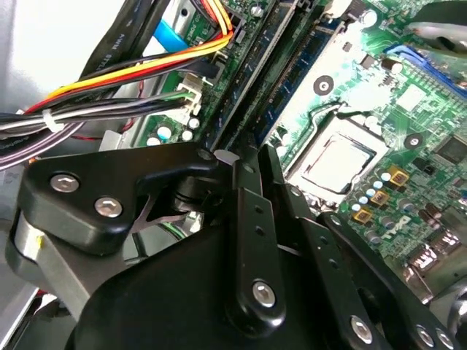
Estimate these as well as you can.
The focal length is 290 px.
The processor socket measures 5.4 centimetres across.
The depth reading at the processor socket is 18.1 centimetres.
